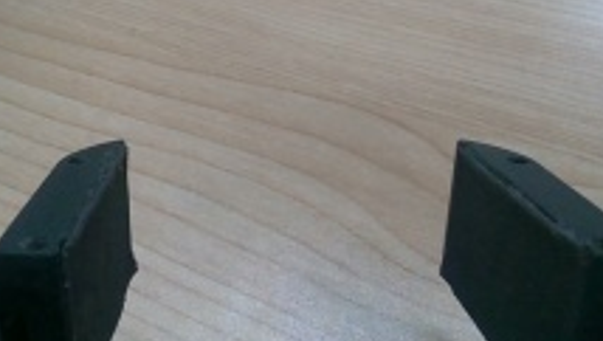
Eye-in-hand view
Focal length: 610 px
distance from camera to point column 339, row 271? In millimeters, please.
142
Say the depth of point column 201, row 190. In millimeters, please.
158
How far from the camera would you say point column 170, row 156 is? In millimeters, please.
165
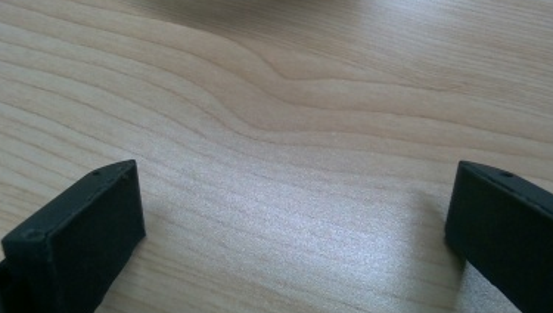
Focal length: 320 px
distance from camera to point column 372, row 36? In millimeters, please.
135
Say the depth of point column 549, row 52. In millimeters, please.
133
How far from the camera would you say point column 397, row 16 is? In millimeters, please.
141
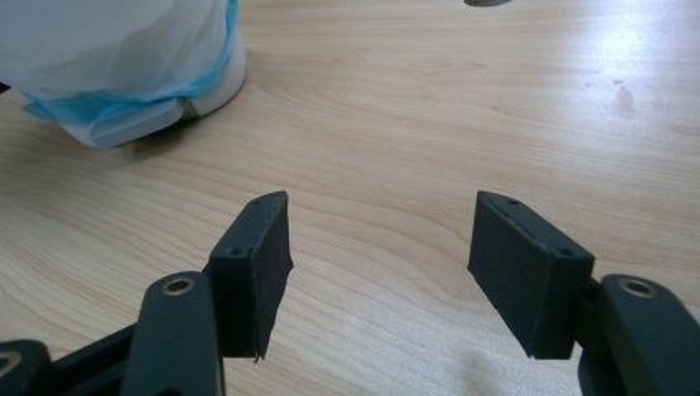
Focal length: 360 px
distance from camera to point column 390, row 332? In millimeters, please.
147
Say the depth of point column 583, row 18. In millimeters, please.
280
How far from the camera would you say point column 423, row 269 is? In millimeters, please.
163
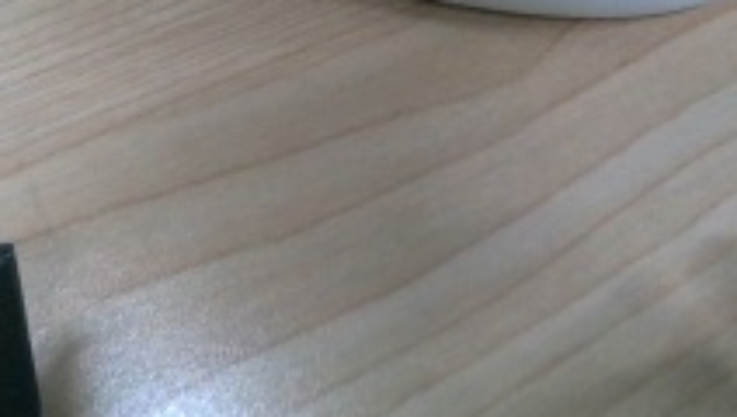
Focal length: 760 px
distance from camera to point column 512, row 241? In millimeters, please.
108
Say the depth of point column 151, row 168. In millimeters, please.
111
How far from the camera would you say point column 133, row 238 is? In millimeters, please.
106
